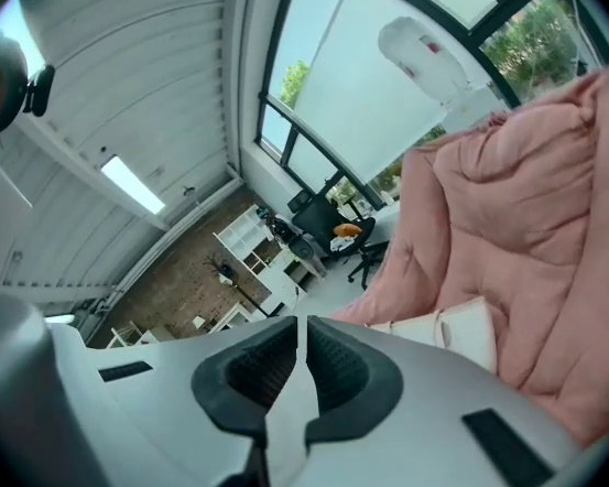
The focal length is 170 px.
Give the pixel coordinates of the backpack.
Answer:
(464,331)

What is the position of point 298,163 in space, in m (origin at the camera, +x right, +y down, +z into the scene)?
(-0.084, -1.257, 2.467)

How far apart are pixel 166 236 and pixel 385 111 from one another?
3786 millimetres

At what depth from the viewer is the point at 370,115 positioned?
4.252ft

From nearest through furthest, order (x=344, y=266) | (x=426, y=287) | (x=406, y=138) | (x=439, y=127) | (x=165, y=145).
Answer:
(x=426, y=287), (x=439, y=127), (x=406, y=138), (x=165, y=145), (x=344, y=266)

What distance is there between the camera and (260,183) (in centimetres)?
317.1

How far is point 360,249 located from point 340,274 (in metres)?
0.867

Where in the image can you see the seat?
[519,205]

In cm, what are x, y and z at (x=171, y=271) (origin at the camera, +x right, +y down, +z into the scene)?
(-270.9, 59.7, 285.9)

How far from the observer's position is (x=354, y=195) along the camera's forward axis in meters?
1.698

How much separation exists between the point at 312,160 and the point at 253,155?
3.670 feet

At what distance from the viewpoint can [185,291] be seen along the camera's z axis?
289.8cm

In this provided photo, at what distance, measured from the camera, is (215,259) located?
3168 mm

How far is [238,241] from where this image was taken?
3.160 metres

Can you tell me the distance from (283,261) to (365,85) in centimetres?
296.6

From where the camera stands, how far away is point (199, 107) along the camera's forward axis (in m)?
1.557

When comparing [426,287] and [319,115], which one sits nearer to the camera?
[426,287]

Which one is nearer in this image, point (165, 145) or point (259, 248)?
point (165, 145)

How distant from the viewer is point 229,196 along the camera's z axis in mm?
3446
